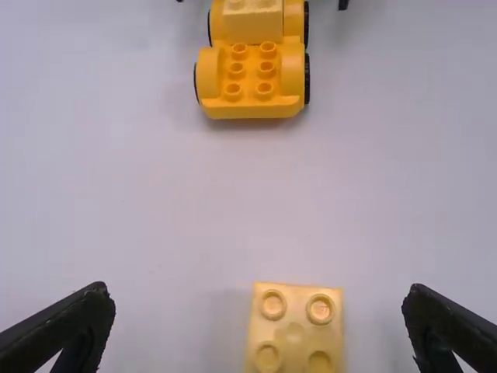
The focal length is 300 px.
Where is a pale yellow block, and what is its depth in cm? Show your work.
Location: (251, 21)
Opposite edges: (223, 22), (283, 22)
Size in pixels = 283 - 223 = 60 px
Real size ~ 3.3 cm
Distance = focal length * real size / size in pixels = 300 * 3.3 / 60 = 16.5 cm
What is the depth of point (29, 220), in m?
0.158
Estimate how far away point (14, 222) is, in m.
0.158
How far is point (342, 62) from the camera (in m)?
0.189
